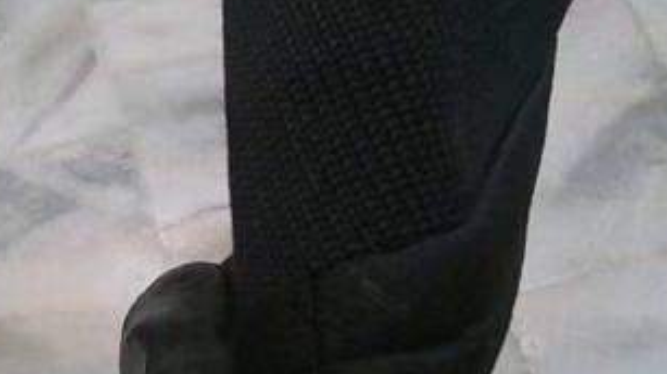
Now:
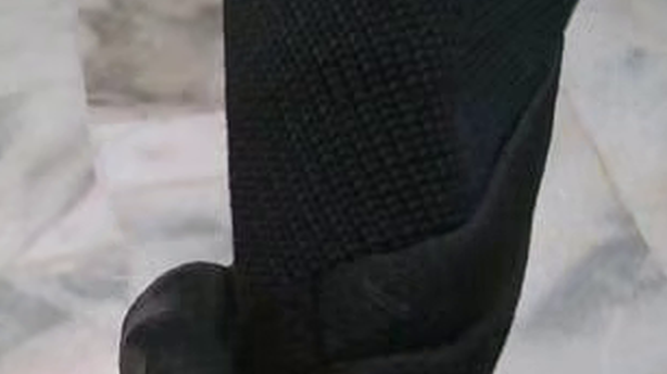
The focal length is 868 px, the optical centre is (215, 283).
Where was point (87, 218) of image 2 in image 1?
[90, 102]
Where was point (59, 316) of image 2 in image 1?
[65, 204]
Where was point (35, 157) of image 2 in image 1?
[32, 41]
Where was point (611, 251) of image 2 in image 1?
[646, 109]
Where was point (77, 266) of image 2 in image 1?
[81, 152]
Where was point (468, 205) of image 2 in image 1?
on the gripper
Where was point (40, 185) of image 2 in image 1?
[38, 70]
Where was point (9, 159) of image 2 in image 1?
[5, 45]
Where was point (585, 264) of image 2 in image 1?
[618, 124]
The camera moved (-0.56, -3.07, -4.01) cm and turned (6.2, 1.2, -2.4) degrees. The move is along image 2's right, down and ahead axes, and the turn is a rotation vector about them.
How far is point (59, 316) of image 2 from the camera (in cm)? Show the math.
Same point in image 1: (65, 204)
Lens distortion: small
Corrected for the turn = (65, 204) rotated by (-6.2, -1.2, 2.4) degrees = (48, 291)
Disparity in y = 291 − 316 = -25 px
Pixels from centre = 291 − 283 = 8 px
Depth = (focal length × move down − pixels from centre × move ahead) / disparity = (868 × (-3.07) − 8 × (-4.01)) / (-25) = (-2664.76 − (-32.08)) / (-25) = -2632.68 / (-25) = 105.3 cm
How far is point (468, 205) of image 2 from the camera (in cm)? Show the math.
Same point in image 1: it moves with the camera, so can't triangulate
Depth by eye ≈ 5.9 cm
